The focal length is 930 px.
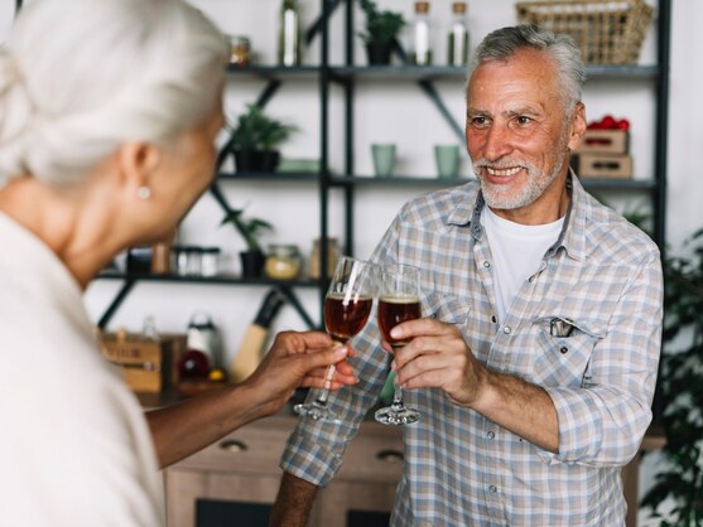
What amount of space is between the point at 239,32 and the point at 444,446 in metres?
2.62

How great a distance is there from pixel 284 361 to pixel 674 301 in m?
2.34

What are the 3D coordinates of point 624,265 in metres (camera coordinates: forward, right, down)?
(1.94, 0.57, 0.00)

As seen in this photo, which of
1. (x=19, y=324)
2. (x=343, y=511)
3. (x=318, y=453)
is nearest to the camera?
(x=19, y=324)

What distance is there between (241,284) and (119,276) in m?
0.54

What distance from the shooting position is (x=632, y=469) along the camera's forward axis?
335 cm

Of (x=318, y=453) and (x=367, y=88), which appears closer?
(x=318, y=453)

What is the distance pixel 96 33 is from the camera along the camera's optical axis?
36.4 inches

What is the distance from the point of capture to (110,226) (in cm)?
102

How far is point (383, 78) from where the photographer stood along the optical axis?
3947 millimetres

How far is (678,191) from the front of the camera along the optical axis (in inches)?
150

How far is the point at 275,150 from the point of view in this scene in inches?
153

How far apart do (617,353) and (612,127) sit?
6.47 ft

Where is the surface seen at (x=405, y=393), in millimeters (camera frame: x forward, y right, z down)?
(2105, 123, 297)

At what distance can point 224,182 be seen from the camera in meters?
4.10

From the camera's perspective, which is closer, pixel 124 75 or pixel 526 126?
pixel 124 75

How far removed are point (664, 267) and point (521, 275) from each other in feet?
5.24

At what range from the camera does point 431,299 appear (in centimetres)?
207

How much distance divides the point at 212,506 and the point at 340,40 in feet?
6.60

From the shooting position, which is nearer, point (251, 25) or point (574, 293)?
point (574, 293)

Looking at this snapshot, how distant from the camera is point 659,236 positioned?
11.5 feet

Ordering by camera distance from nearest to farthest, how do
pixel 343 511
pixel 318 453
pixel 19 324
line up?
pixel 19 324, pixel 318 453, pixel 343 511

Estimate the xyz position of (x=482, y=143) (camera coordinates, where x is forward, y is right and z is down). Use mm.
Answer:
(2048, 291, -267)
